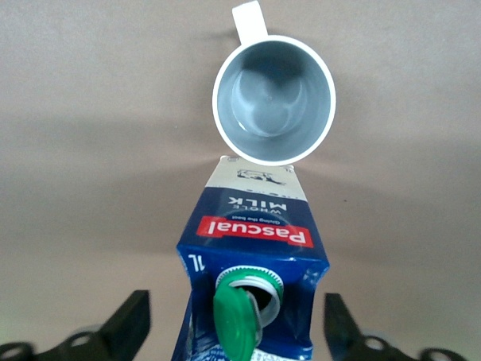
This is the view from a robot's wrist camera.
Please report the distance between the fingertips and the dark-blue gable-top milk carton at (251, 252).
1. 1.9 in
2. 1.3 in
1
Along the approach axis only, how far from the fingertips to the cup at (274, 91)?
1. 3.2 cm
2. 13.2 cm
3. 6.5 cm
2
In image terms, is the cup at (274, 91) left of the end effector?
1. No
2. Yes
1
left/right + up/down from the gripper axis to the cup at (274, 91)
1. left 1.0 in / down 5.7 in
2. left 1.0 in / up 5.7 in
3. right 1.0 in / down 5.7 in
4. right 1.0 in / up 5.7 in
4
